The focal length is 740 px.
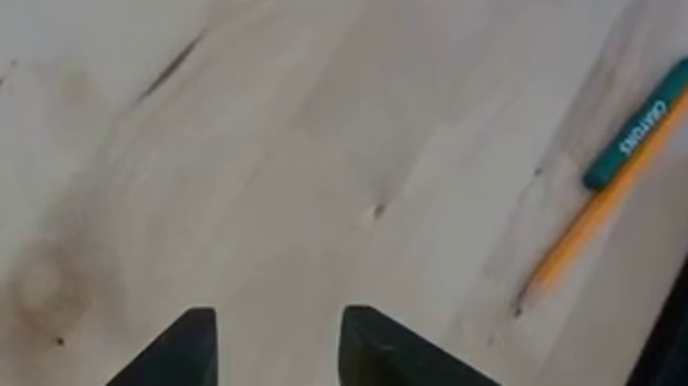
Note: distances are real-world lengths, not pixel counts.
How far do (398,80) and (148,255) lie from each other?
0.365ft

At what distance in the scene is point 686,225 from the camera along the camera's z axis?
1.159ft

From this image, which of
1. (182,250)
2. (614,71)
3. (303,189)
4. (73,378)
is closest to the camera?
(73,378)

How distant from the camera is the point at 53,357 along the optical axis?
201mm

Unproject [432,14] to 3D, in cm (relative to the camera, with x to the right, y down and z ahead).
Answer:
(3.1, -6.5, 28.2)

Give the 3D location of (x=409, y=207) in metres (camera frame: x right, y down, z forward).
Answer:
(0.022, 0.006, 0.272)

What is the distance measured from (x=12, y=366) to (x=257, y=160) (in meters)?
0.10

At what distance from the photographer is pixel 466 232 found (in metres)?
0.28

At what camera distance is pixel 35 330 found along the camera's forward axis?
0.20 m

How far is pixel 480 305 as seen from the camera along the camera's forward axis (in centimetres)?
28.8

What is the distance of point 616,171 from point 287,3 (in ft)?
0.52

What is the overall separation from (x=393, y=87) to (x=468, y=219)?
0.06 m

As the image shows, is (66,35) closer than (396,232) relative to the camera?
Yes

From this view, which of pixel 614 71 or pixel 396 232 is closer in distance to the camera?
pixel 396 232

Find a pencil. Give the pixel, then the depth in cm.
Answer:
(645, 146), 33.2 cm

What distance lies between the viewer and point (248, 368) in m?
0.23

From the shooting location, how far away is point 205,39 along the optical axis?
23.2cm

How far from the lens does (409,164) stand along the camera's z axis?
10.75 inches
